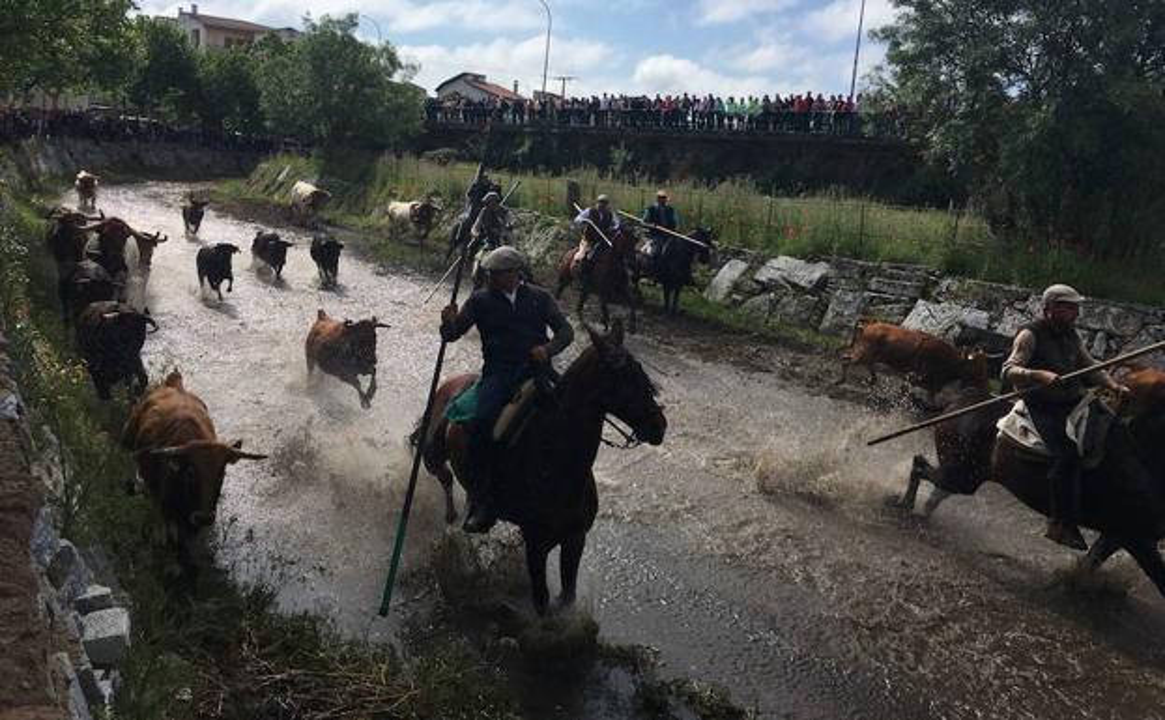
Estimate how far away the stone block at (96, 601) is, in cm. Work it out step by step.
Edge pixels: (73, 604), (112, 592)
Physical span: about 21.5 cm
Span in pixels = sqrt((112 - 73)^2 + (604 - 592)^2) = 41 px
Focal length: about 940 px
Distance = focal length * physical span / span in pixels = 940 * 21.5 / 41 = 492.9 cm
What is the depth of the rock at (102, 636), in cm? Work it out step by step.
Edge pixels: (105, 608), (105, 667)
Physical span: about 28.7 cm
Span in pixels = 667 - 608 = 59 px
Distance = focal length * physical span / span in pixels = 940 * 28.7 / 59 = 457.3 cm
